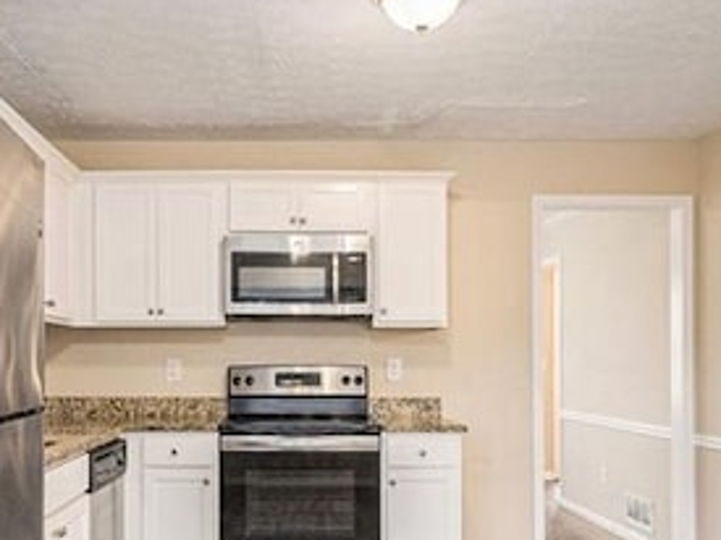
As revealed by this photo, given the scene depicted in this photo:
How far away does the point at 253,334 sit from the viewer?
14.0 feet

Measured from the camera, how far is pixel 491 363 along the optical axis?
4441mm

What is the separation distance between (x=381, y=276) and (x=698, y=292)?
185 cm

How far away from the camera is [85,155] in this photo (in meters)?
4.34

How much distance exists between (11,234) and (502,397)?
335cm

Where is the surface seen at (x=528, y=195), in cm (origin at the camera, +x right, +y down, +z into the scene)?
(92, -40, 459)

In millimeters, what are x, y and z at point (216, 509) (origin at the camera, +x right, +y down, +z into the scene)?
(-718, 1189, 3640)

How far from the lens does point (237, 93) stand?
3655 mm

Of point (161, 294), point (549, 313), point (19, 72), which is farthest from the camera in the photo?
point (549, 313)

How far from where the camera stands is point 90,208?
157 inches

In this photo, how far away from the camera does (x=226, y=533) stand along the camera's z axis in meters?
3.58

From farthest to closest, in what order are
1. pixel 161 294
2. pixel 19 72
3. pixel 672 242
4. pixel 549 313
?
pixel 549 313
pixel 672 242
pixel 161 294
pixel 19 72

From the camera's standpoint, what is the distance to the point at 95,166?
4333mm

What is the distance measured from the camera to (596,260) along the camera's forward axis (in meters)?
6.06

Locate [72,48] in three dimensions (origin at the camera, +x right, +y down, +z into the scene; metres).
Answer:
(-1.15, -0.87, 3.06)

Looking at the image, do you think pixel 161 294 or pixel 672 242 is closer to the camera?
pixel 161 294

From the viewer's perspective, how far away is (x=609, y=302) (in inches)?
228

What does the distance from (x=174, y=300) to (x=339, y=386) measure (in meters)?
1.01

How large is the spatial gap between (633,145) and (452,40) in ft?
6.40

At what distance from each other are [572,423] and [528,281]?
2.42m

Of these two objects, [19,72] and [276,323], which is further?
[276,323]

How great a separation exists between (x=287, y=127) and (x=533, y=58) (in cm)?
137
